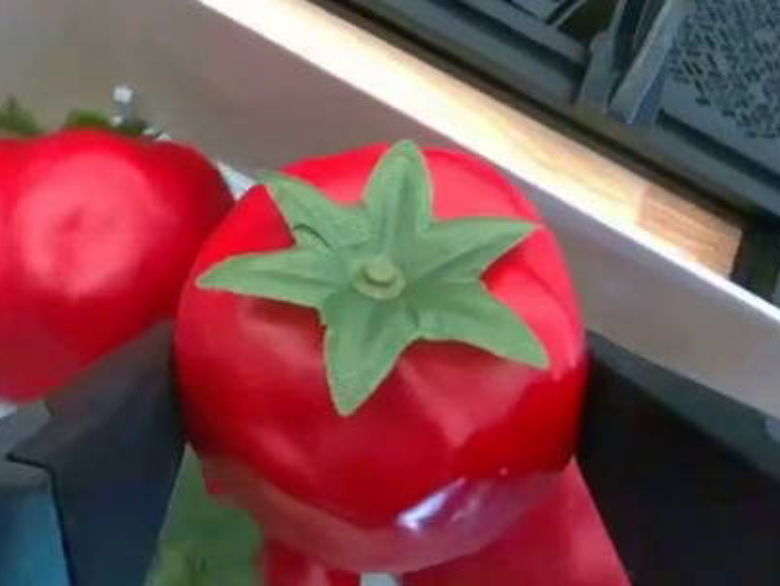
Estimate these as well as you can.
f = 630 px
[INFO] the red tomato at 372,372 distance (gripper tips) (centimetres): 3
